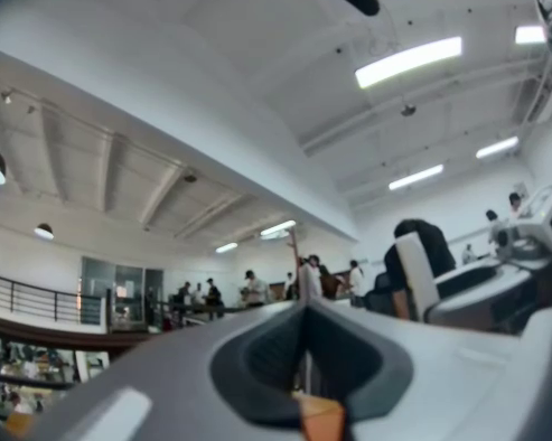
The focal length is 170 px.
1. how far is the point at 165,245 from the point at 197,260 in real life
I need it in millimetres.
1342 millimetres
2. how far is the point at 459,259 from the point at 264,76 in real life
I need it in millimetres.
5860 millimetres
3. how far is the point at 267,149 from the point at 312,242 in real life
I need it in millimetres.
4261 millimetres
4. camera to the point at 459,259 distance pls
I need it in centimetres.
279.9 centimetres
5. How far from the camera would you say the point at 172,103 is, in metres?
1.074 metres
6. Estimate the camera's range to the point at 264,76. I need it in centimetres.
189.8 centimetres
